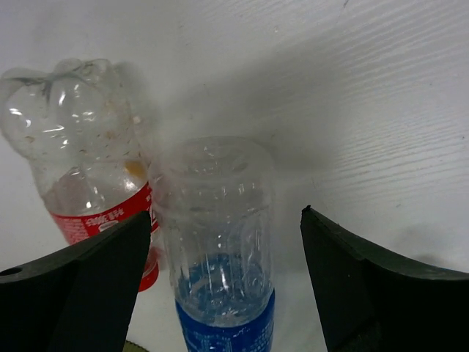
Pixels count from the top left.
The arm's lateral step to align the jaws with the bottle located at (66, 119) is 7.2 centimeters left.
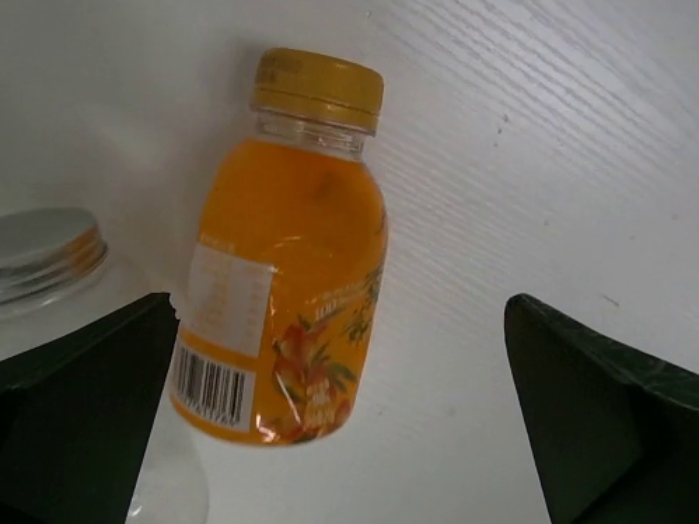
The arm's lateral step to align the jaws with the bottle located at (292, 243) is 1.3 centimeters left.
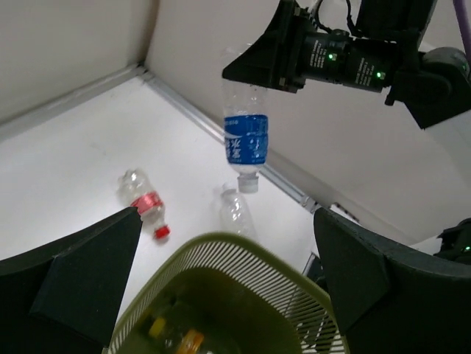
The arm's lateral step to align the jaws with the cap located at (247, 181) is 2.2 centimeters right.
